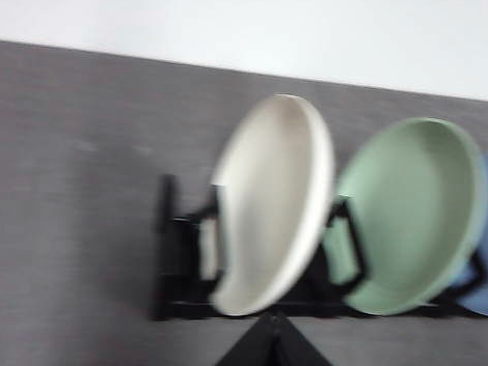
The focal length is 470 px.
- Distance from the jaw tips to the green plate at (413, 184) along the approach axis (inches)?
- 14.1 inches
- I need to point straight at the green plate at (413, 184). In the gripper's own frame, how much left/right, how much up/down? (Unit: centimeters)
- right 14.1 centimeters, then down 4.8 centimeters
